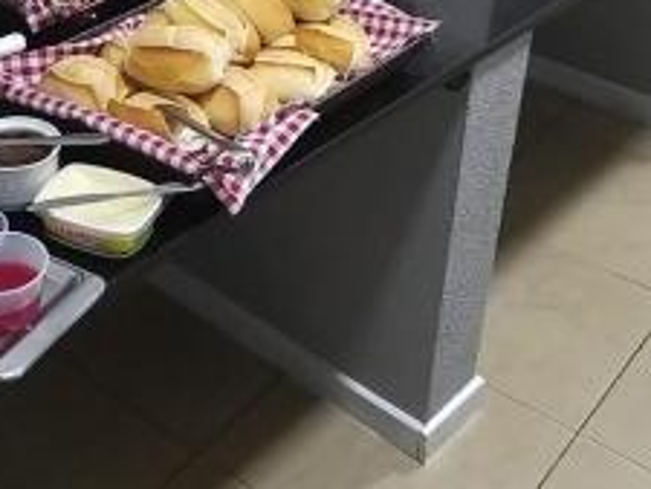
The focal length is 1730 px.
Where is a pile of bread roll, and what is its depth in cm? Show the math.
Position in the image: (227, 50)
Opposite edges: (44, 91), (351, 18)
Size in the image = √((351 − 44)² + (91 − 18)²) = 316 px
Real size ≈ 32.1 cm
Depth = focal length × real size / size in the image = 1730 × 32.1 / 316 = 175.7 cm
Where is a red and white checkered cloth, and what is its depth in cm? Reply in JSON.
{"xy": [203, 160], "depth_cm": 162.8}
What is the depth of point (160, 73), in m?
1.712
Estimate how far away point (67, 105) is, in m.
1.708
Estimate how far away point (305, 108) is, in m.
1.723
